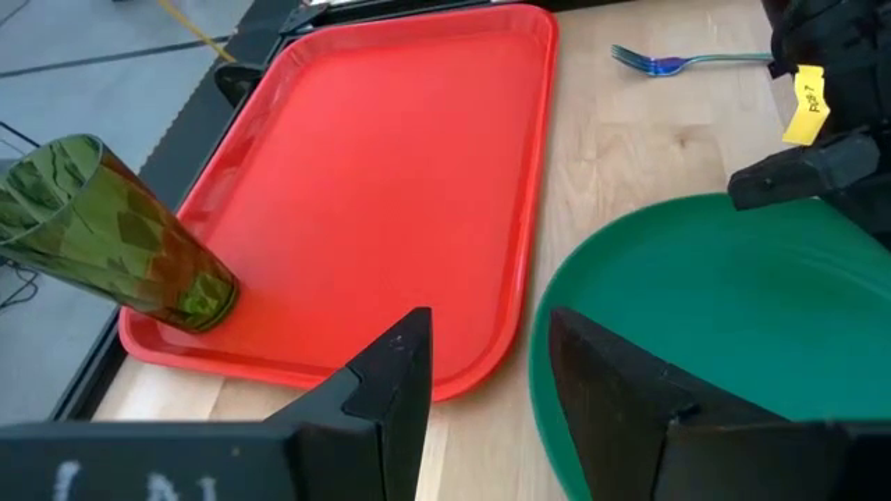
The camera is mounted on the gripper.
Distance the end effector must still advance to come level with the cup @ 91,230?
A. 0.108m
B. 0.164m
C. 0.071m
B
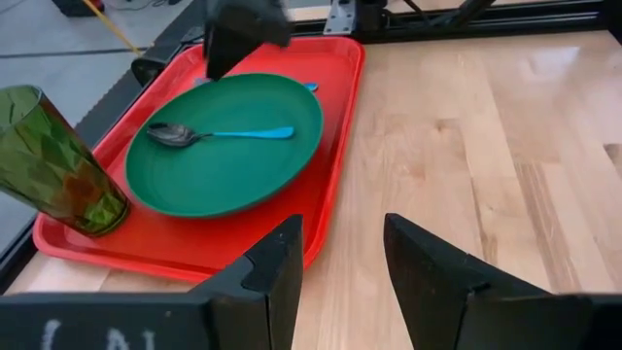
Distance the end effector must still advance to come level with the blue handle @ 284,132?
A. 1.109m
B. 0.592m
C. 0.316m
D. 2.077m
C
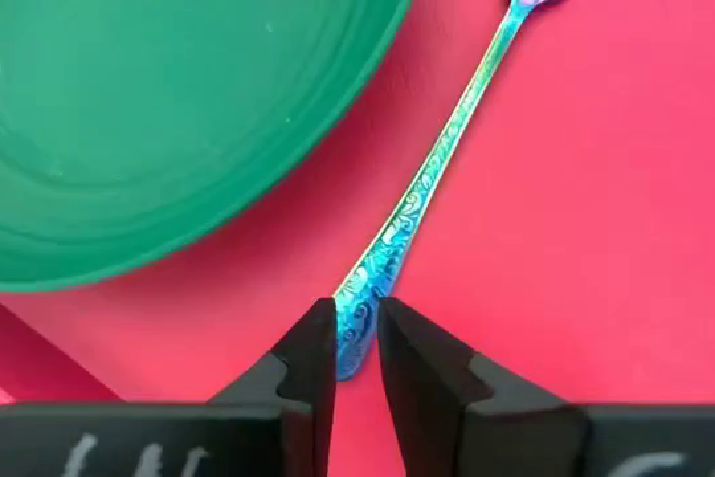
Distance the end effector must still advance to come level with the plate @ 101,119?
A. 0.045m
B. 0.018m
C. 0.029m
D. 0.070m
D
